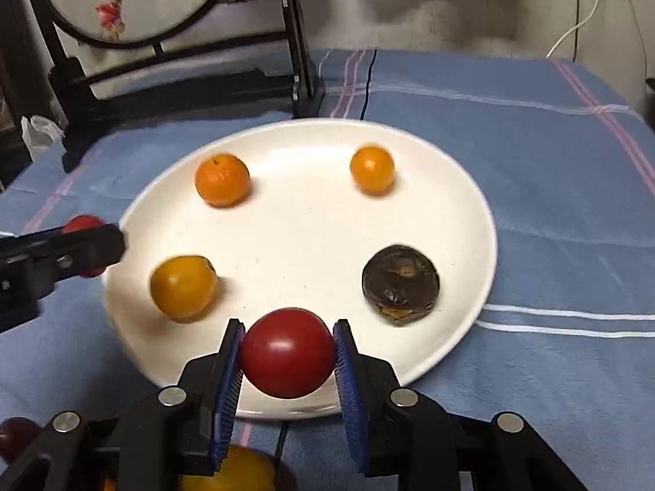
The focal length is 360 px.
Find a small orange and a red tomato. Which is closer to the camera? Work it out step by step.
Small orange: at (224, 183), depth ≈ 27.2 cm
Red tomato: at (288, 351), depth ≈ 10.0 cm
Depths: 10.0 < 27.2
Closer: red tomato
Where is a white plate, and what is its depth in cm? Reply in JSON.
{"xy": [298, 243], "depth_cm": 24.8}
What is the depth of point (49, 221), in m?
0.342
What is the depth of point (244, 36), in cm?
34.6
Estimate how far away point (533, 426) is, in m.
0.132
